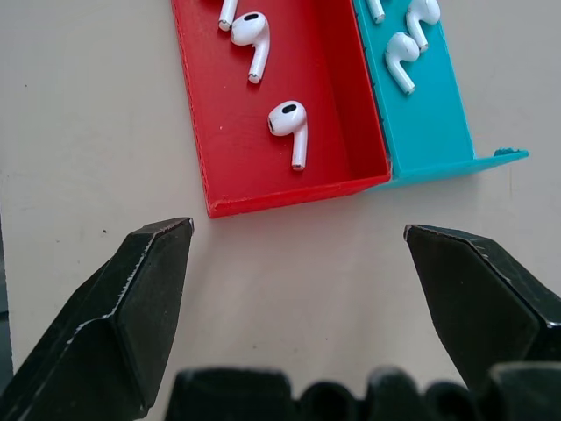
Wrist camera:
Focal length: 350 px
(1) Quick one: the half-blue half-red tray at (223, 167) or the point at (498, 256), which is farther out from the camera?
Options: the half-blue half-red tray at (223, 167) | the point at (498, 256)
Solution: the half-blue half-red tray at (223, 167)
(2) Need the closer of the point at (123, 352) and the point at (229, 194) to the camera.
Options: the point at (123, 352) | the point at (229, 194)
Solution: the point at (123, 352)
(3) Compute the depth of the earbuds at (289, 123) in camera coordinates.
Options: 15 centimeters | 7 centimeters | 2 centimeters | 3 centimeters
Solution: 15 centimeters
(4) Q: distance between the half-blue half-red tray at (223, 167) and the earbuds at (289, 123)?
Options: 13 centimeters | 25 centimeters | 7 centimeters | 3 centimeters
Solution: 3 centimeters
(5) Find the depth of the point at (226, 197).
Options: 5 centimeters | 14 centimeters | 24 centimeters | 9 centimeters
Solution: 14 centimeters
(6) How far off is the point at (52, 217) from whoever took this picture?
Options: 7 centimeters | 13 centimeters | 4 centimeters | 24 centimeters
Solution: 13 centimeters
